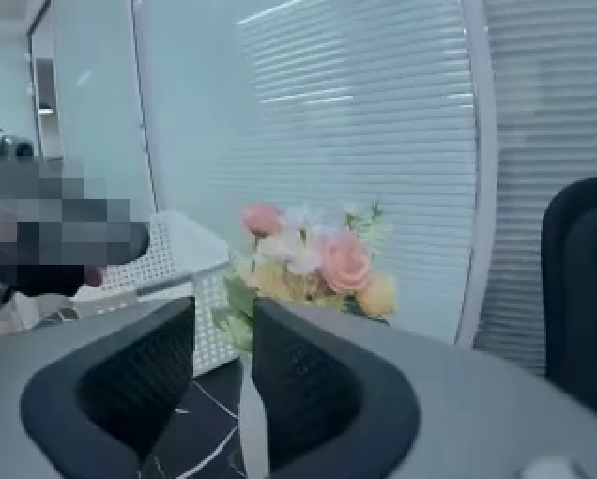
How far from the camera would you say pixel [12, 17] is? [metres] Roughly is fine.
Its depth is about 1.18m.
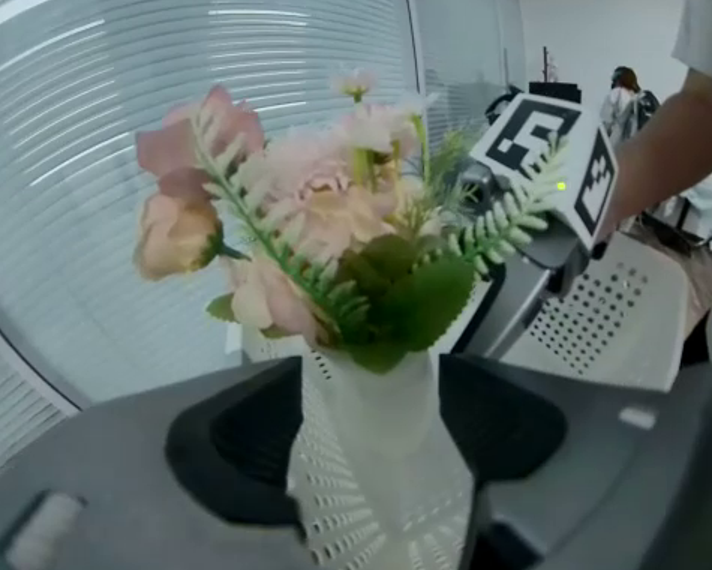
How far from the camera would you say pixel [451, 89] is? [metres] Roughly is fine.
Its depth is about 0.65m.
